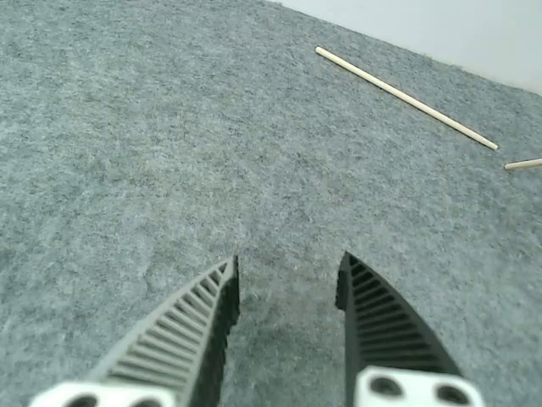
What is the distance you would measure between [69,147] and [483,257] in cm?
28.3

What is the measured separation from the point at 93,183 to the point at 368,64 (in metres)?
0.294

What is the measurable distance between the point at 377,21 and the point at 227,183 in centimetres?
28.7

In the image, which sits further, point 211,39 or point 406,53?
point 406,53

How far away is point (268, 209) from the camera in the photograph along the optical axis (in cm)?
24.2

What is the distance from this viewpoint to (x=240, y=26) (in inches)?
14.08

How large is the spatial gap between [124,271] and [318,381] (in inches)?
4.35

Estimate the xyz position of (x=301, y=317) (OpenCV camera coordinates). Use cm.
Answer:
(1.7, 6.1, 20.6)

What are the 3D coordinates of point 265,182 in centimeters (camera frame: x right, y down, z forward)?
(-0.3, -1.4, 25.5)

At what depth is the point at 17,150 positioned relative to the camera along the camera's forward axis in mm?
213

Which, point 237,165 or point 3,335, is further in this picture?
point 237,165

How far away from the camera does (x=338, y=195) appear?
10.56 inches

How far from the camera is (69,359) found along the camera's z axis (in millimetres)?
165

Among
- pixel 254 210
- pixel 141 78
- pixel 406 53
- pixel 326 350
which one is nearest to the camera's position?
pixel 326 350

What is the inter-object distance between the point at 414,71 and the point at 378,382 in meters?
0.396

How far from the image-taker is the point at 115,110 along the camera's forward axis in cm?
25.2

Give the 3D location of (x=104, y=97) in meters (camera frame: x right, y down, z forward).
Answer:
(-0.110, -0.071, 0.255)

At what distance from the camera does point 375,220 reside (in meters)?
0.264

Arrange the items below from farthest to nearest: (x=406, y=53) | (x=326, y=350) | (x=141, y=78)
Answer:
(x=406, y=53), (x=141, y=78), (x=326, y=350)

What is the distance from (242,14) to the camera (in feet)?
1.218

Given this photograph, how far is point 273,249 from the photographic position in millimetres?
225

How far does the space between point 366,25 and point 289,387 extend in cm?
37.8

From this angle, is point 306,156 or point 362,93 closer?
point 306,156
